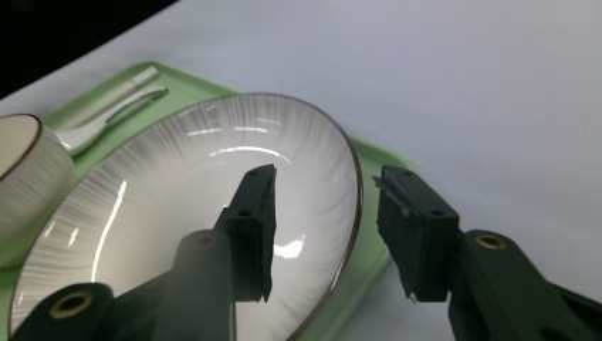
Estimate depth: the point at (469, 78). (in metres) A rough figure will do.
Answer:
approximately 0.22 m
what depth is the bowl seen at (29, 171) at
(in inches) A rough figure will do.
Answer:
approximately 7 in
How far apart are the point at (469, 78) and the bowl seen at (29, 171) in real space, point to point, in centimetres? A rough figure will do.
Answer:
approximately 29 cm
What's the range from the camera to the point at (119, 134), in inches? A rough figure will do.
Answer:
approximately 11 in
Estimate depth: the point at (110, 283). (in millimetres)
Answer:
approximately 177 mm
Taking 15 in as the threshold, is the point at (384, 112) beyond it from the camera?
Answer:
no
